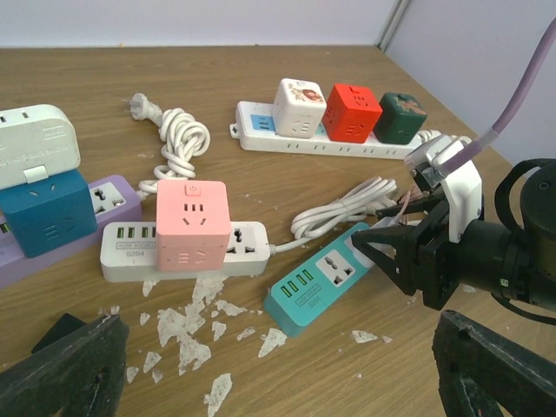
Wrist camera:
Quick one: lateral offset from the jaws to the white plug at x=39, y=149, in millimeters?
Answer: left 170 mm
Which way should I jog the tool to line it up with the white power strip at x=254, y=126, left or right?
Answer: left
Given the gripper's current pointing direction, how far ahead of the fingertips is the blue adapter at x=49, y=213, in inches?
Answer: 6.4 in
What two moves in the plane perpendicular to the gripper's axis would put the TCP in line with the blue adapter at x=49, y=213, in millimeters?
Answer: left 177 mm; down 41 mm
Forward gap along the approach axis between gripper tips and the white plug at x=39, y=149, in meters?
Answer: 0.165 m
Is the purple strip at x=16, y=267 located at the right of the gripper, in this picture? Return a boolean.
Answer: false
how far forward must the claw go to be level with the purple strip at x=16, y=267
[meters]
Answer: 0.166 m
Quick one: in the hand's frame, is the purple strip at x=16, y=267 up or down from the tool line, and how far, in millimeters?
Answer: down 93 mm
